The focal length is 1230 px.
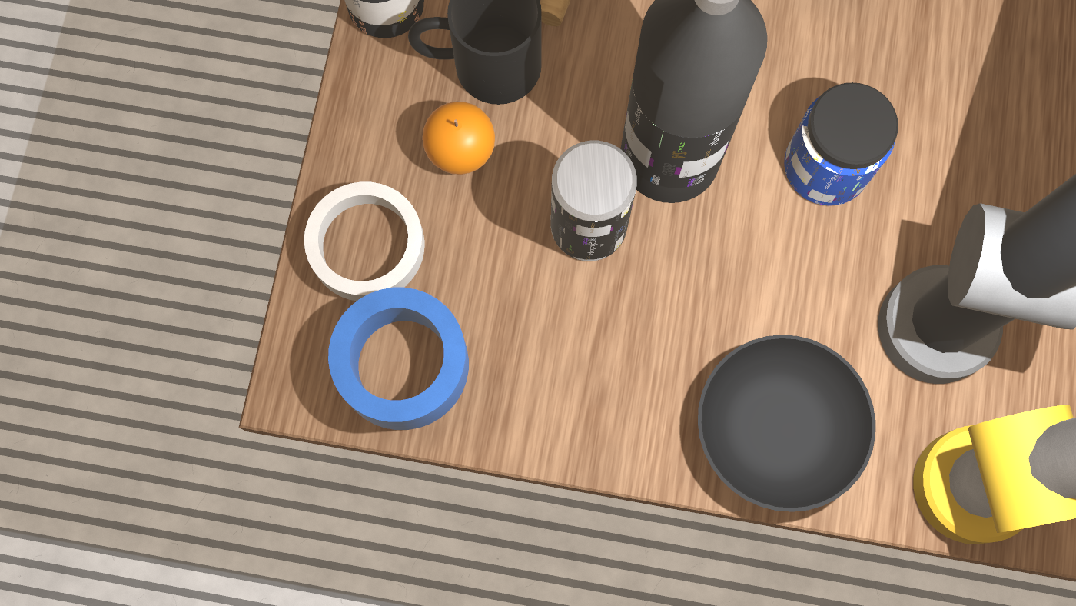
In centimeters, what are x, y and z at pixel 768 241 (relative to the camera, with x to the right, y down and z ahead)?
(19.9, -5.3, 106.3)

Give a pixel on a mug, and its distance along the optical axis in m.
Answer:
(493, 36), 1.105 m

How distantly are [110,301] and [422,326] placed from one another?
82.1 cm

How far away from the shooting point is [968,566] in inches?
63.58

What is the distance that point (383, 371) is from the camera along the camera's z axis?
1.037 m

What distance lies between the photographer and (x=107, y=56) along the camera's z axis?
1.789m

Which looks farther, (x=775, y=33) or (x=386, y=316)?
(x=775, y=33)

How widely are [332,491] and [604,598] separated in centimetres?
38.6

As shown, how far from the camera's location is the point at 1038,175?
107.7 centimetres

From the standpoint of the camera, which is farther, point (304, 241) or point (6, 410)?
point (6, 410)

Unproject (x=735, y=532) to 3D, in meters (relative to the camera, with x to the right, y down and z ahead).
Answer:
(0.260, 0.303, 1.626)

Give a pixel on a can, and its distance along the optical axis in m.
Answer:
(592, 199), 0.944 m

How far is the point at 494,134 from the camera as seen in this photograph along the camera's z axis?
1.052 meters

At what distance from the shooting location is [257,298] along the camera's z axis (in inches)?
67.05

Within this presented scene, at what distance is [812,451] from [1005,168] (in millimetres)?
308

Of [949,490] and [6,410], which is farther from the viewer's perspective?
[6,410]

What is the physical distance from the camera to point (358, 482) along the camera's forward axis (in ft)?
5.391

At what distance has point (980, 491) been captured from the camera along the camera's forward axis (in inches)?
36.16

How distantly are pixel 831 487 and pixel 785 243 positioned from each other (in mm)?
213
